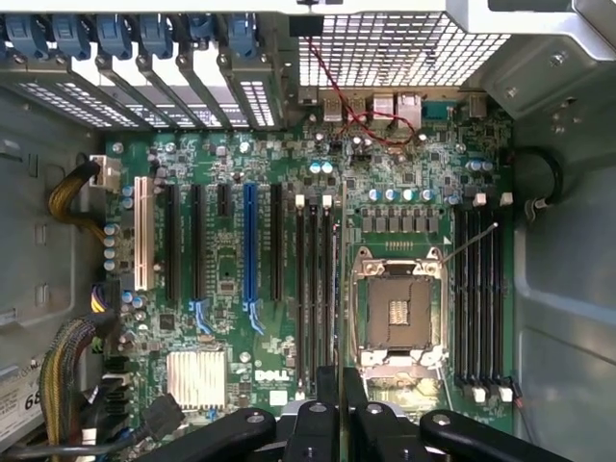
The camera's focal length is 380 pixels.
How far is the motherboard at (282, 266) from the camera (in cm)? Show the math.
Actual size ≈ 31.7 cm
Edge pixels: (105, 266), (511, 266)
Apparent size = 511 − 105 = 406 px
Depth = focal length × actual size ÷ apparent size = 380 × 31.7 ÷ 406 = 29.7 cm
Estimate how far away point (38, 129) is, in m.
0.23
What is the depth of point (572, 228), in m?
0.24
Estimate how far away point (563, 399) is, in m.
0.24
